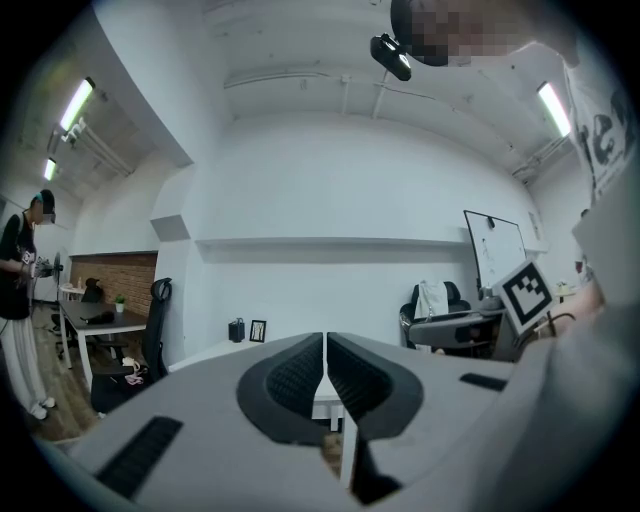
(1) How long would a straight line from the spot at (368, 176) to the spot at (237, 311) be?
1: 49 cm 2: 144 cm 3: 84 cm
Solution: 2
(2) Estimate, in the real 3D scene, the distance from the spot at (374, 310) to the spot at (186, 320).
1: 136 cm 2: 69 cm
Solution: 1
(3) Checking: how far is the spot at (435, 135) from my camera right now?
1: 127 cm 2: 202 cm
Solution: 1
(4) Kindly provide the distance between the spot at (435, 135) and the spot at (202, 316).
1: 480 cm 2: 306 cm 3: 195 cm
Solution: 2
(5) please estimate depth for the spot at (237, 311)
1: 199 cm 2: 100 cm
Solution: 2
(6) Tell me how far into the scene the spot at (289, 304) sits, measured from the camera.
1: 103 cm 2: 144 cm 3: 73 cm
Solution: 1
